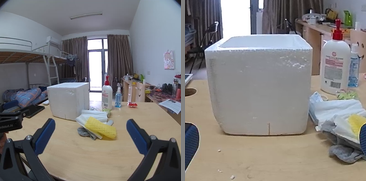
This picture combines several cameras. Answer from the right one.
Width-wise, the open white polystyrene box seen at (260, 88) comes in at 16.7 cm.
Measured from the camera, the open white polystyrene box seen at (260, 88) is 30.6 cm away.
